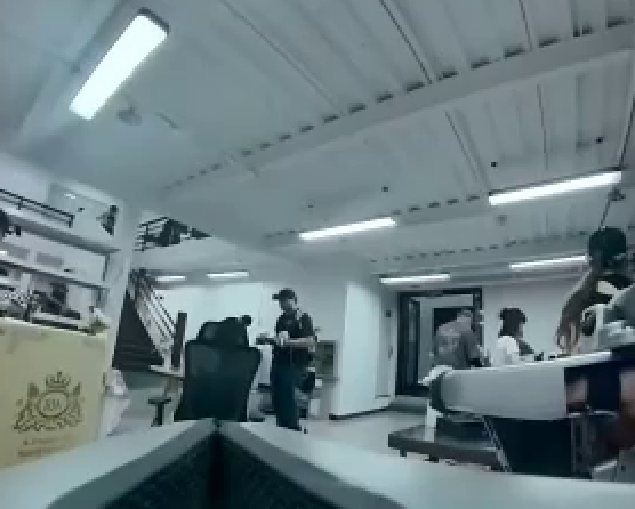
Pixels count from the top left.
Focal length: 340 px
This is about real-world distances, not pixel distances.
**Question:** Pixel (183, 142) and pixel (110, 291): distance? Roughly is fine. Answer in a sentence.
**Answer:** Measured in 3D, the distance from pixel (183, 142) to pixel (110, 291) is 6 ft.

**Question:** Pixel (492, 291) and pixel (489, 87): distance? Roughly is fine. Answer in a sentence.
**Answer:** Measured in 3D, the distance from pixel (492, 291) to pixel (489, 87) is 14 ft.

**Question:** Pixel (28, 17) and pixel (412, 39): distance? Roughly is fine. Answer in a sentence.
**Answer:** Measured in 3D, the distance from pixel (28, 17) to pixel (412, 39) is 8 ft.

**Question:** Compared with pixel (492, 291), is pixel (412, 39) closer to the camera? (yes/no)
**Answer:** yes

**Question:** please estimate depth for pixel (441, 69)
Roughly is fine. Answer in a sentence.
**Answer:** In camera coordinates, pixel (441, 69) has a depth of 8 ft.

**Question:** Tell me the distance from the viewpoint to pixel (183, 142). Roughly is fine. Answer in a sentence.
**Answer:** The range from the camera to pixel (183, 142) is 10 ft.

**Question:** distance from camera to pixel (489, 87)? Roughly is fine. Answer in a sentence.
**Answer:** By my estimate, pixel (489, 87) is 7 ft from the camera.

